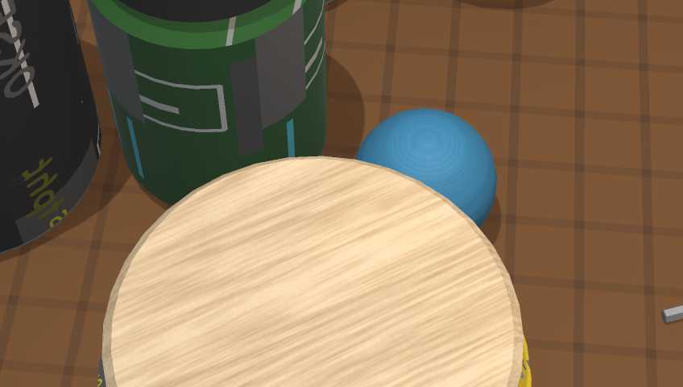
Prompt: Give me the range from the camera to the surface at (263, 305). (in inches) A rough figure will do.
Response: Around 11 inches

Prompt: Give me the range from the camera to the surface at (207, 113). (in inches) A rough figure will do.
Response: Around 14 inches

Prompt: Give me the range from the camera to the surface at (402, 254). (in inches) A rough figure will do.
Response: Around 11 inches

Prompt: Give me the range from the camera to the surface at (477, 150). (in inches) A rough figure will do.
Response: Around 15 inches

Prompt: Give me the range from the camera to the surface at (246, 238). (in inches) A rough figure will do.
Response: Around 11 inches

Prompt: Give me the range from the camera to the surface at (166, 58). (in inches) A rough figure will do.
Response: Around 13 inches

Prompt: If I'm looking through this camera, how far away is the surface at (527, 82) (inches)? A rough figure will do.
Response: Around 17 inches

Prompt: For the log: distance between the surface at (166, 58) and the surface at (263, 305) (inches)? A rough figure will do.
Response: Around 4 inches

